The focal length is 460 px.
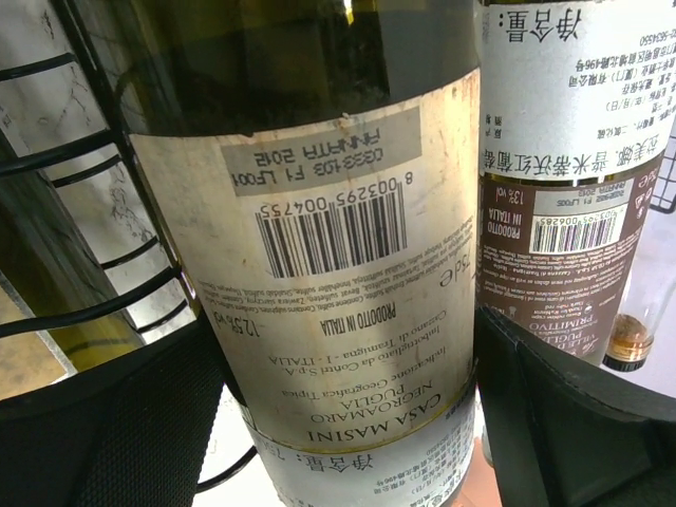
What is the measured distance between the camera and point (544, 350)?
0.326 ft

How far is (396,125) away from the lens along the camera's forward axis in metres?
0.069

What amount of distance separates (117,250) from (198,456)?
144mm

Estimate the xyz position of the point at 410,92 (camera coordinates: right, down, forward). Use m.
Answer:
(0.011, -0.024, 0.068)

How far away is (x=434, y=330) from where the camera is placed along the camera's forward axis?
3.72 inches

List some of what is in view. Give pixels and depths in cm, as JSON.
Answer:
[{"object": "brown-labelled bottle", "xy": [565, 210], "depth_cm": 13.0}, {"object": "wine bottle", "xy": [343, 242], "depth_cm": 7.5}]

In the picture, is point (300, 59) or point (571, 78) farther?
point (571, 78)

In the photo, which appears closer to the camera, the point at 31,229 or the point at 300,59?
the point at 300,59

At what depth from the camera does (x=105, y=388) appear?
8.4 cm

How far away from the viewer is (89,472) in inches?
2.85

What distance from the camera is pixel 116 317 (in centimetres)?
18.3

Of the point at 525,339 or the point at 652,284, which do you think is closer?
the point at 525,339

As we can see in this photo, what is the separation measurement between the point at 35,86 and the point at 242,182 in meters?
0.159

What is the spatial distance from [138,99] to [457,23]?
50 mm

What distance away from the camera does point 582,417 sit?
0.220 ft

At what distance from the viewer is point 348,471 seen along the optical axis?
0.110m

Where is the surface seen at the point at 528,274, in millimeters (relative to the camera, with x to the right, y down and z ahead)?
(63, 7, 146)

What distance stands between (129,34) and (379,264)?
5.0 centimetres
